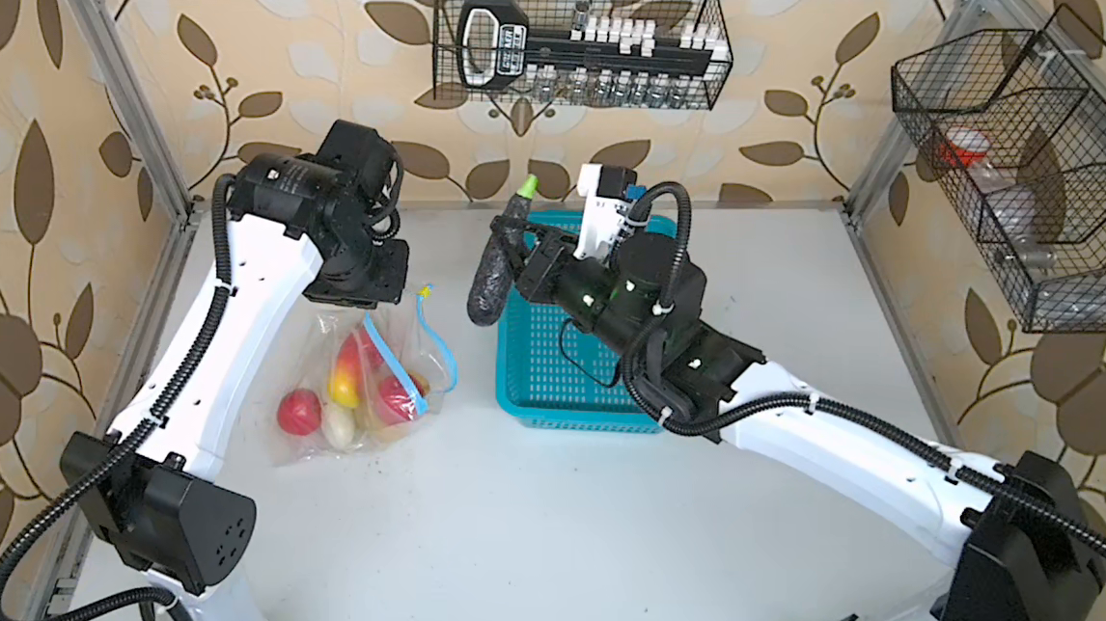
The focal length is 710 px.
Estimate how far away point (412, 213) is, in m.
1.214
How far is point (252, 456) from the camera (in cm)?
92.5
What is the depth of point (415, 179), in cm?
122.0
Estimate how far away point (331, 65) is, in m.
1.048
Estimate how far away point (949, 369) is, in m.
1.060
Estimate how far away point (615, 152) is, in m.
1.173
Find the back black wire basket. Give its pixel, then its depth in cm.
(553, 22), 87.3 cm
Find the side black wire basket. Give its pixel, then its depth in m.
(1091, 207), 0.745 m
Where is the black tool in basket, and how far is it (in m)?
(493, 33), 0.836 m
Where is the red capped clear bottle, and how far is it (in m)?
(963, 148), 0.820 m
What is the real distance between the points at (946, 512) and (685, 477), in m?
0.480
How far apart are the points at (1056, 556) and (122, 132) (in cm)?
119.3
